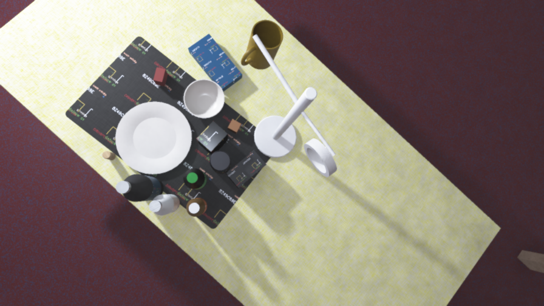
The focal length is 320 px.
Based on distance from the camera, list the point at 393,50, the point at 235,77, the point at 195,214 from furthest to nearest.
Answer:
the point at 393,50, the point at 235,77, the point at 195,214

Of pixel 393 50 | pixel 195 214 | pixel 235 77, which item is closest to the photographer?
pixel 195 214

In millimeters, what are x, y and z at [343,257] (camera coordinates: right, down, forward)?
(248, 364, 1131)

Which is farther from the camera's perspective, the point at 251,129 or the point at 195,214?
the point at 251,129

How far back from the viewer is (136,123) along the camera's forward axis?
108.9cm

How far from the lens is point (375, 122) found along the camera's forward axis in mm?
1208

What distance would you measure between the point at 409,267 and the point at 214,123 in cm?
84.8

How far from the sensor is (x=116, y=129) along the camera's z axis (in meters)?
1.068

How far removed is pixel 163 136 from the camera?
3.597 ft

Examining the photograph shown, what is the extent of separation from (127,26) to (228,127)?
503mm

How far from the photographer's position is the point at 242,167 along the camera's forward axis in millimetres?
1049

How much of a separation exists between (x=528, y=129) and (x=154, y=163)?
2268 millimetres

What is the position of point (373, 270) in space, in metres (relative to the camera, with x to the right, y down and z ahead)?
(0.357, 0.412, 1.139)

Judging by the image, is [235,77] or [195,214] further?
[235,77]

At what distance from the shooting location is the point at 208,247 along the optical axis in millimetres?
1077

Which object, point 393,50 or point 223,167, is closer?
point 223,167

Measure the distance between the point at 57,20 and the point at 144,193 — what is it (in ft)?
2.336

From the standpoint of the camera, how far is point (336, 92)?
1.202 m

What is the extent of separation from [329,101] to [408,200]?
18.23 inches

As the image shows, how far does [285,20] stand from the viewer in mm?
1949

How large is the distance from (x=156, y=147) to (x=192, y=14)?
0.496 metres

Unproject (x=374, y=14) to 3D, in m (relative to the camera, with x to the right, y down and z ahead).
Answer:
(0.644, -0.864, 2.032)

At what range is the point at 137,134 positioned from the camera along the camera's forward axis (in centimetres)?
108.6
